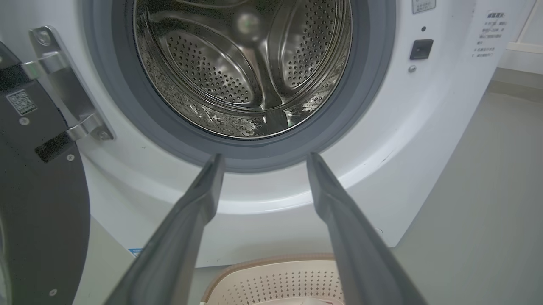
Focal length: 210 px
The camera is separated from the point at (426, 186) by 36.5 centimeters.
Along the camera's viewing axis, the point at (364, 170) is 33.8 centimeters out.
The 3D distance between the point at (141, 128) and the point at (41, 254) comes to 17.1 centimeters.
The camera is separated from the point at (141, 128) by 28.4 centimeters.
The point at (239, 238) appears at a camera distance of 42.9 centimeters.
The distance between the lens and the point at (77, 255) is 24.5 centimeters.
